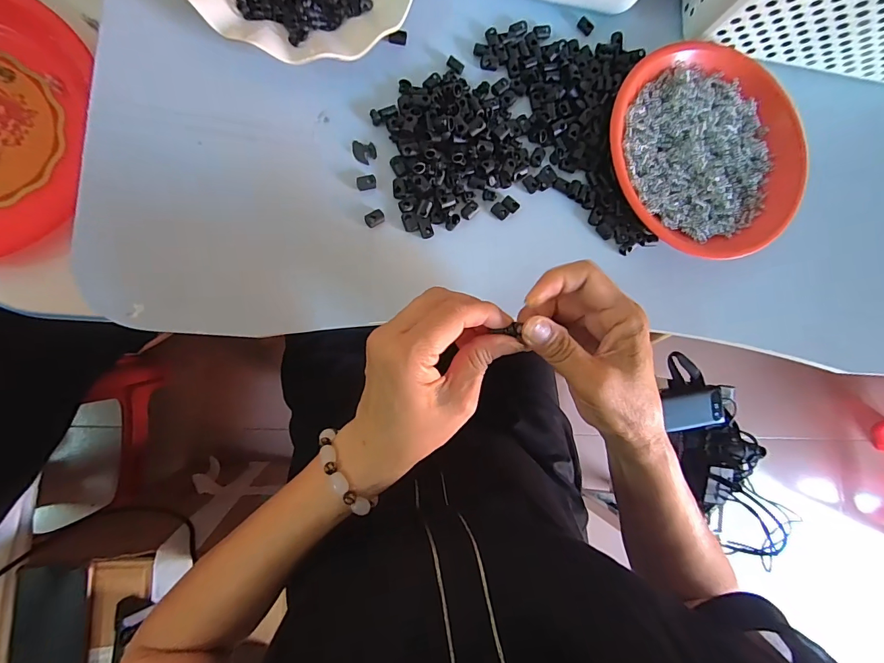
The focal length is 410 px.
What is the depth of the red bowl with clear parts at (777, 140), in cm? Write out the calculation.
Opposite edges: (709, 41), (709, 259)
Actual size ~ 20.0 cm
Apparent size = 259 - 41 = 218 px
Distance = focal length * actual size / apparent size = 410 * 20.0 / 218 = 37.6 cm
